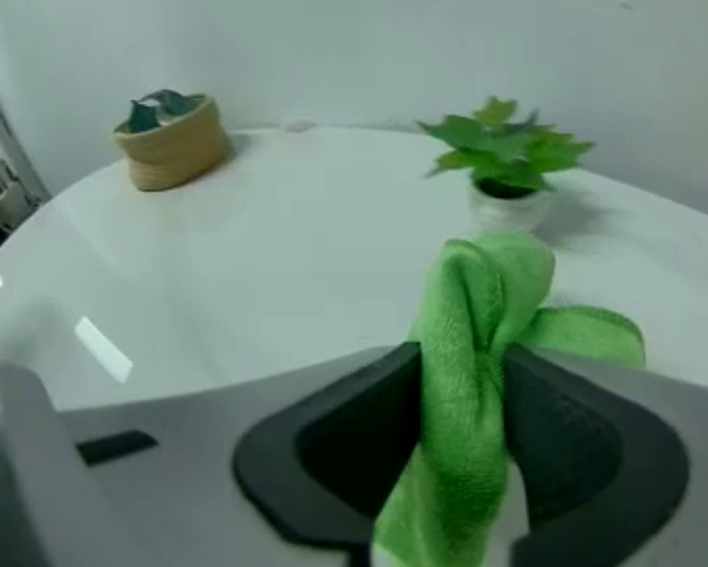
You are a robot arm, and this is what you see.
How far is the small potted plant located at (502,155) to the white tabletop located at (250,238)? 9.6 inches.
Tell me the distance from the camera to the white tabletop located at (250,238). 12.3 inches.
Now find how far the green cloth located at (467,294) is from the round basket located at (169,155). 17.4 inches.
nearer the camera? the small potted plant located at (502,155) or the green cloth located at (467,294) The green cloth.
Determine the additional camera distance of the round basket located at (169,155) over the surface at (554,445). 12.7 inches.
